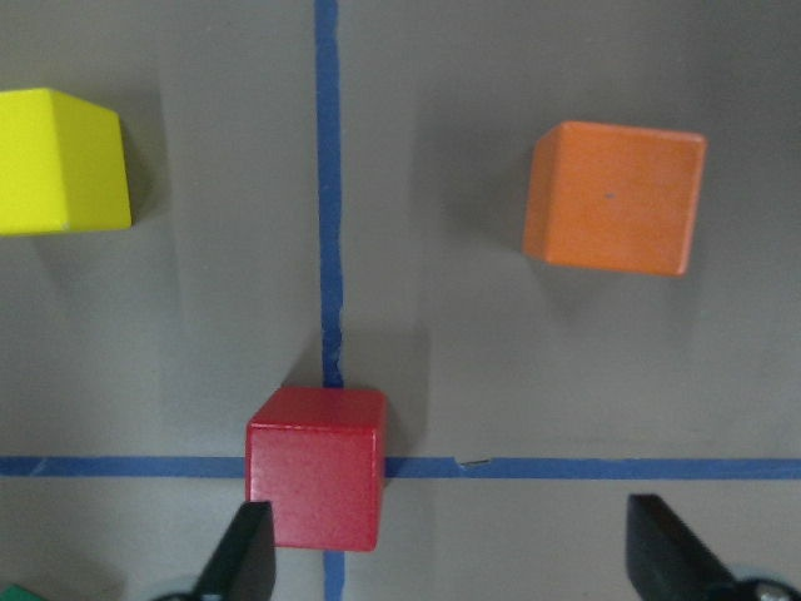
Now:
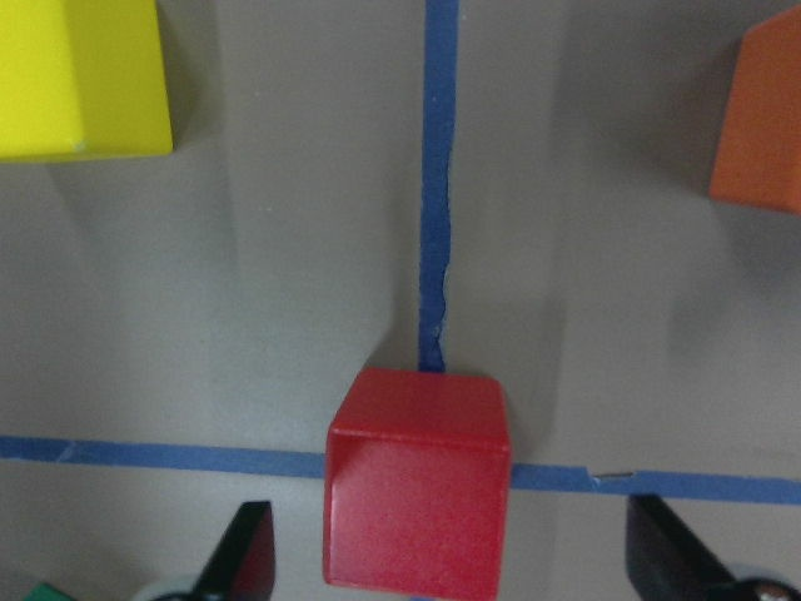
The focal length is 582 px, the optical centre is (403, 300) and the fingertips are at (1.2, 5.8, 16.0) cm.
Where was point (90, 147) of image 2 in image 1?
[72, 226]
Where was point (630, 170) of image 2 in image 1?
[466, 236]
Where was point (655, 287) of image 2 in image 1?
[491, 318]
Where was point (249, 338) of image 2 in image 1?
[191, 367]
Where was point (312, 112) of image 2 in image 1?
[236, 196]
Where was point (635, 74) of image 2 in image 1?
[464, 170]
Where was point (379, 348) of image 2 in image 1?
[292, 371]
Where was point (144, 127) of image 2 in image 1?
[110, 209]
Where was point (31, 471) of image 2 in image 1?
[7, 485]
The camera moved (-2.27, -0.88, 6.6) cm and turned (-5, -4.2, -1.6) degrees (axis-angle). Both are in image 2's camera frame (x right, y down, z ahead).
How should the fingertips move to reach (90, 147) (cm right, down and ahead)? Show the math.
In image 1: (72, 226)
Lens distortion: small
Without the rotation = (72, 226) rotated by (5, 4.2, 1.6) degrees = (125, 169)
Parallax in x = 125 - 90 = 35 px
Pixels from centre = 125 - 403 = -278 px
Depth = (focal length * move right - pixels from centre * move ahead) / parallax = (582 * (-2.27) - (-278) * 6.6) / 35 = (-1321.14 - (-1834.8)) / 35 = 513.66 / 35 = 14.7 cm
Right of the camera = (x - centre x) * depth / focal length = (90 - 403) * 14.7 / 582 = -7.9 cm
Down from the camera = (y - centre y) * depth / focal length = (147 - 300) * 14.7 / 582 = -3.9 cm
From the fingertips = (right, down, depth) - fingertips = (-7.9, -3.9, 14.7) - (1.2, 5.8, 16.0) = (-9.1, -9.7, -1.3) cm
Between the fingers? no
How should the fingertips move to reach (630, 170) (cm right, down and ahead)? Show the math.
In image 1: (466, 236)
Lens distortion: small
Without the rotation = (466, 236) rotated by (5, 4.2, 1.6) degrees = (513, 185)
Parallax in x = 513 - 630 = -117 px
Pixels from centre = 513 - 403 = 110 px
Depth = (focal length * move right - pixels from centre * move ahead) / parallax = (582 * (-2.27) - 110 * 6.6) / (-117) = (-1321.14 - 726) / (-117) = -2047.14 / (-117) = 17.5 cm
Right of the camera = (x - centre x) * depth / focal length = (630 - 403) * 17.5 / 582 = 6.8 cm
Down from the camera = (y - centre y) * depth / focal length = (170 - 300) * 17.5 / 582 = -3.9 cm
From the fingertips = (right, down, depth) - fingertips = (6.8, -3.9, 17.5) - (1.2, 5.8, 16.0) = (5.6, -9.7, 1.5) cm
Between the fingers? no
